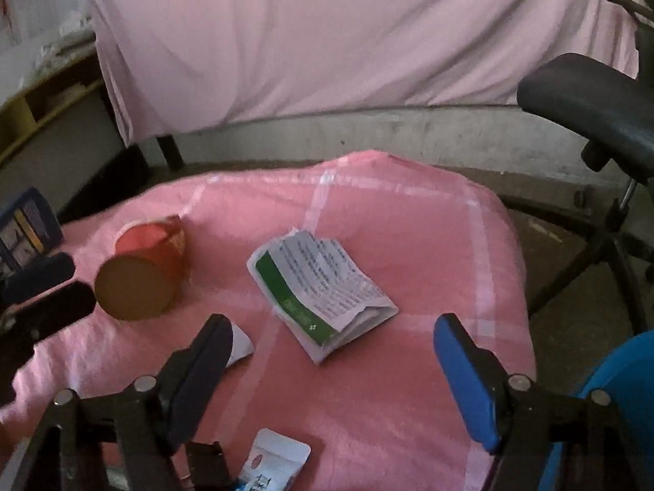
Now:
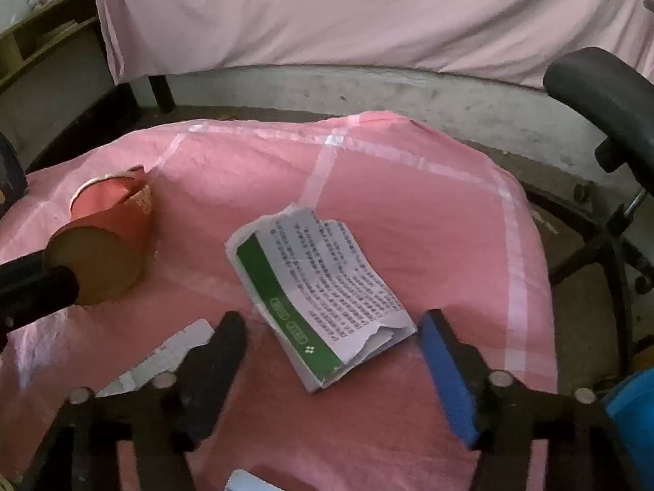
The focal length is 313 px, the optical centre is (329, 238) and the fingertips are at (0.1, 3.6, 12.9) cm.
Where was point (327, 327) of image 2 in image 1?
[326, 312]
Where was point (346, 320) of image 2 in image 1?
[340, 306]
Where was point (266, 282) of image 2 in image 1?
[280, 288]
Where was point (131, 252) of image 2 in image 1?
[167, 278]
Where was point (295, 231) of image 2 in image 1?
[298, 248]
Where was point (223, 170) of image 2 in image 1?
[240, 212]
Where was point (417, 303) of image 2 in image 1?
[397, 292]
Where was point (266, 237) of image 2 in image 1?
[276, 253]
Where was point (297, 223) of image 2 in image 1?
[299, 241]
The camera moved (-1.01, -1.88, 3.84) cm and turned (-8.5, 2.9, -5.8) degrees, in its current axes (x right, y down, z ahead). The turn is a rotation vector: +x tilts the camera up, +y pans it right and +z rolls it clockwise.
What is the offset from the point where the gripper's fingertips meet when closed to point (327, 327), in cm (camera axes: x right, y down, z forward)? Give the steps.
Same point in image 1: (326, 312)
Lens distortion: small
Corrected for the turn = (326, 312) rotated by (8.5, -2.9, 5.8) degrees = (305, 263)
Disparity in y = 263 - 327 = -64 px
Pixels from centre = 263 - 238 = 25 px
Depth = (focal length * move down - pixels from centre * move ahead) / disparity = (313 * (-1.88) - 25 * 3.84) / (-64) = (-588.44 - 96) / (-64) = -684.44 / (-64) = 10.7 cm
Right of the camera = (x - centre x) * depth / focal length = (327 - 329) * 10.7 / 313 = -0.1 cm
Down from the camera = (y - centre y) * depth / focal length = (327 - 238) * 10.7 / 313 = 3.0 cm
Offset = (right, down, depth) - fingertips = (-0.1, 3.0, 10.7) - (0.1, 3.6, 12.9) = (-0.2, -0.6, -2.2) cm
If I closed now, would that point be between the fingertips? maybe
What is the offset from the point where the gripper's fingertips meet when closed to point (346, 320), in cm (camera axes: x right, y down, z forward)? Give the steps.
Same point in image 1: (340, 306)
Lens distortion: small
Corrected for the turn = (340, 306) rotated by (8.5, -2.9, 5.8) degrees = (320, 259)
Disparity in y = 259 - 320 = -61 px
Pixels from centre = 259 - 238 = 21 px
Depth = (focal length * move down - pixels from centre * move ahead) / disparity = (313 * (-1.88) - 21 * 3.84) / (-61) = (-588.44 - 80.64) / (-61) = -669.08 / (-61) = 11.0 cm
Right of the camera = (x - centre x) * depth / focal length = (346 - 329) * 11.0 / 313 = 0.6 cm
Down from the camera = (y - centre y) * depth / focal length = (320 - 238) * 11.0 / 313 = 2.9 cm
Offset = (right, down, depth) - fingertips = (0.6, 2.9, 11.0) - (0.1, 3.6, 12.9) = (0.5, -0.7, -1.9) cm
If I closed now, would that point be between the fingertips? maybe
